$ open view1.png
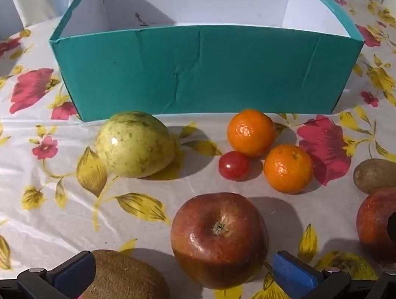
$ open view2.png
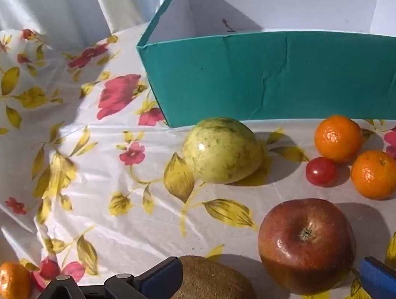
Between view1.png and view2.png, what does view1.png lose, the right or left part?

left

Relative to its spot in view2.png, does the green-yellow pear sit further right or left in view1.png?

left

